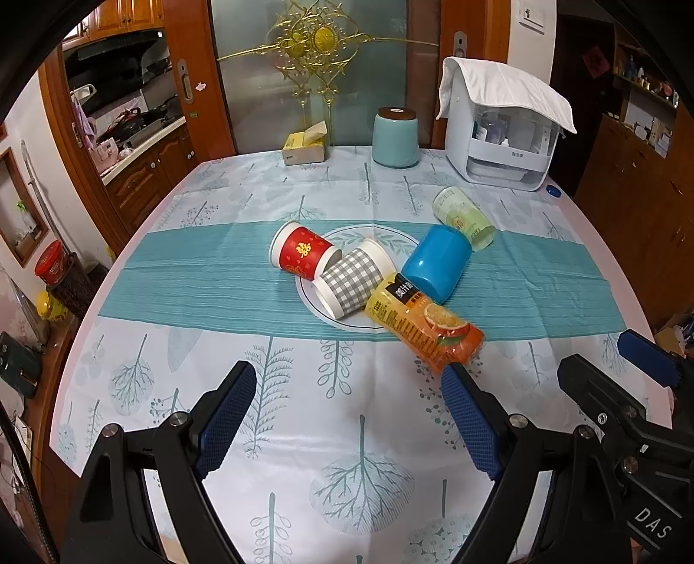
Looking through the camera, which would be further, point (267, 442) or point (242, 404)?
point (267, 442)

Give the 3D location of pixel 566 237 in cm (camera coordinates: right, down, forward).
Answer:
(47.7, -12.3, 42.1)

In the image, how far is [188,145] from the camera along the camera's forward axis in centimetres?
144.9

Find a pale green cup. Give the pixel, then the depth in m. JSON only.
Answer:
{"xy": [464, 217], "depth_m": 0.370}

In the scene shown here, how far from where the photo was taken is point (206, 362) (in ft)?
0.951

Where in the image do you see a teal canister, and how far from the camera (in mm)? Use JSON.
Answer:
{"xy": [395, 137], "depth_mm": 509}

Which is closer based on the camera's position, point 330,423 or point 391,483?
point 391,483

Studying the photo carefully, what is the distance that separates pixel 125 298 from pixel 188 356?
0.699 feet

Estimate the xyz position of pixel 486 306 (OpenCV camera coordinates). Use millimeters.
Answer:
(192, 16, 328)

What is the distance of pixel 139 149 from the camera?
0.992 m

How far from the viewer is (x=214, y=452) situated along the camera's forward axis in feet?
0.228

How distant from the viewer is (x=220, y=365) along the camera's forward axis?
0.288 meters

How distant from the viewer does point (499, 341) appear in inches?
11.63

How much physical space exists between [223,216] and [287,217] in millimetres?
142

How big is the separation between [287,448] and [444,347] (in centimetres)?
18.4

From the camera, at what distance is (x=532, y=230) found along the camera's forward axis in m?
0.433

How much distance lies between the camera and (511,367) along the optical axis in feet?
0.892

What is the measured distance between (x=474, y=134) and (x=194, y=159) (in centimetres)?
190.2

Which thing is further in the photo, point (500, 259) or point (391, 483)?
point (500, 259)

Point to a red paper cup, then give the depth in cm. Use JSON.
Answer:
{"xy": [304, 254], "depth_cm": 32.1}

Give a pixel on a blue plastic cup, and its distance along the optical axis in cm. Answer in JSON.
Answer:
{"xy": [436, 269], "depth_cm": 30.1}

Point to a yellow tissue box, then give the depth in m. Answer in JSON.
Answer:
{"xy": [304, 148], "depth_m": 0.565}

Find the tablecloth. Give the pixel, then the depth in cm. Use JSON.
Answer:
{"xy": [217, 282], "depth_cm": 36.9}
